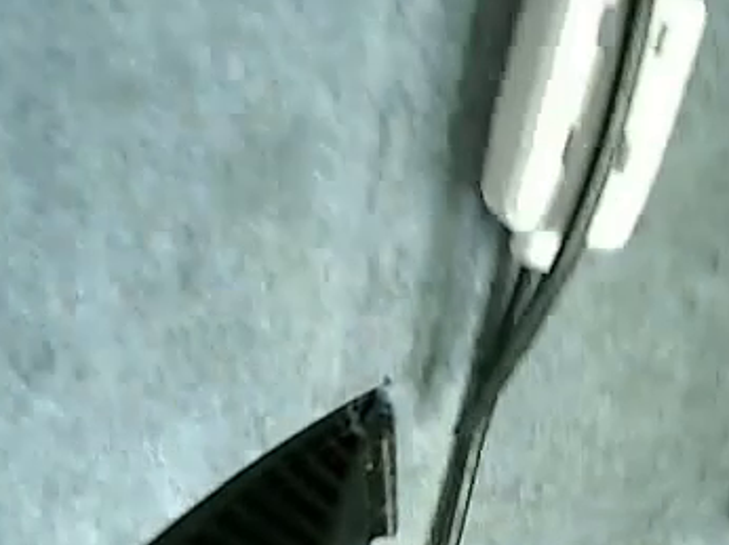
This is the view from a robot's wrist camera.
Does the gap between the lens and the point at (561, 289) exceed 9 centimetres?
yes

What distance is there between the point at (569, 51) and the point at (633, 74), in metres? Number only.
0.012

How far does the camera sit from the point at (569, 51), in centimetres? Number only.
17.2

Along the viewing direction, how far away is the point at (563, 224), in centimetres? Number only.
18.3

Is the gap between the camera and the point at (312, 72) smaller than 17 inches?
yes

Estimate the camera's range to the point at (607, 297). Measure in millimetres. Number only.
210

